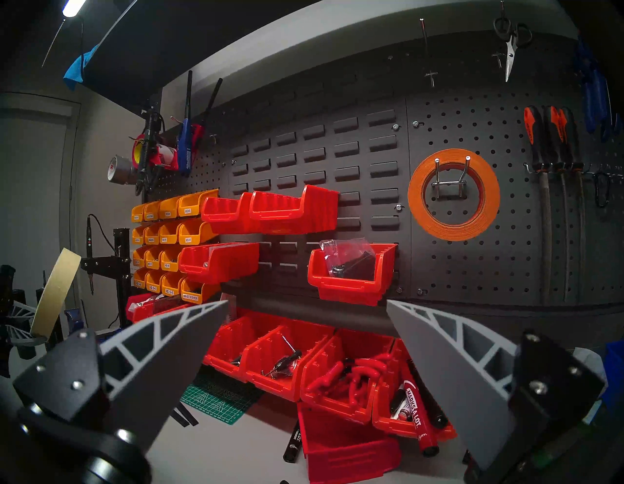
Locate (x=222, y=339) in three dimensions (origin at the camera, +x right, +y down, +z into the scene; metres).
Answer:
(-0.170, 0.199, 0.456)

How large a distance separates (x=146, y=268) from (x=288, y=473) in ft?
2.488

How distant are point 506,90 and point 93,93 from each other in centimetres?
274.7

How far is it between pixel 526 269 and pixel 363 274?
26.7 cm

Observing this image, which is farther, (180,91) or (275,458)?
(180,91)

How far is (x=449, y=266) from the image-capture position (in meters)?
0.389

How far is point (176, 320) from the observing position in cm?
8.1

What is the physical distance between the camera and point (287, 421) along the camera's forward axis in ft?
1.313

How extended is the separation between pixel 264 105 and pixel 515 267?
0.631 meters

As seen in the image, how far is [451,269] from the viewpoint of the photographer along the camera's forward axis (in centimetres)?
38.7

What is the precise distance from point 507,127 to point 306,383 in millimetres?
514

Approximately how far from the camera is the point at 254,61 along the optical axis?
728 mm

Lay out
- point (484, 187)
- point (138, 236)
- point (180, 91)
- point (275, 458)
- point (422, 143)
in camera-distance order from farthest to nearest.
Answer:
point (180, 91) → point (138, 236) → point (422, 143) → point (275, 458) → point (484, 187)

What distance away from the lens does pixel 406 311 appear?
93 millimetres

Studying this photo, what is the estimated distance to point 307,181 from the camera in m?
0.516

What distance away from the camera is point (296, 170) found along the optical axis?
1.746ft

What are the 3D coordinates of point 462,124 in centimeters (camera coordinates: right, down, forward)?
(26.5, -19.9, 36.8)

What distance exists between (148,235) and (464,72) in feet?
2.999

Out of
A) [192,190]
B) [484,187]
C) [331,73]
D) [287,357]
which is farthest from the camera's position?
[192,190]

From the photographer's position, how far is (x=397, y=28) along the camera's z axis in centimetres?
50.4

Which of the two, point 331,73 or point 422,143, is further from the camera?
point 331,73

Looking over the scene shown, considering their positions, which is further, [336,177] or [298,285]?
[298,285]

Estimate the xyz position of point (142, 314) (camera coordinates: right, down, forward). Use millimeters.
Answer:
(-437, 196, 578)
